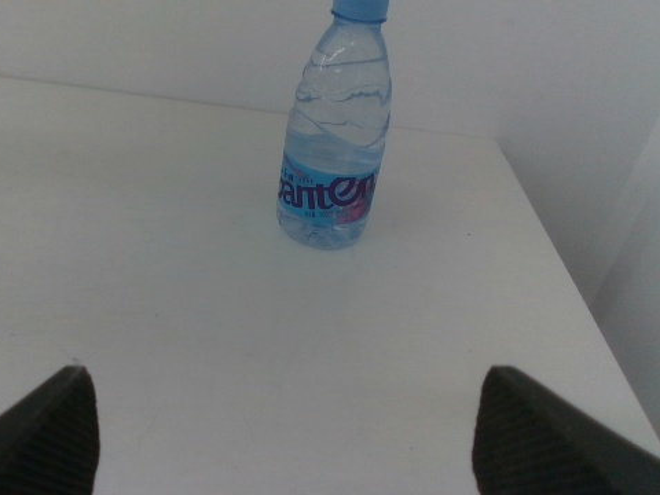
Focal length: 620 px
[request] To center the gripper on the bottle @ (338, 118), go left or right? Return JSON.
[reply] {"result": "right"}
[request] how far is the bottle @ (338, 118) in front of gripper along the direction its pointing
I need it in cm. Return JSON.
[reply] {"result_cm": 28.9}
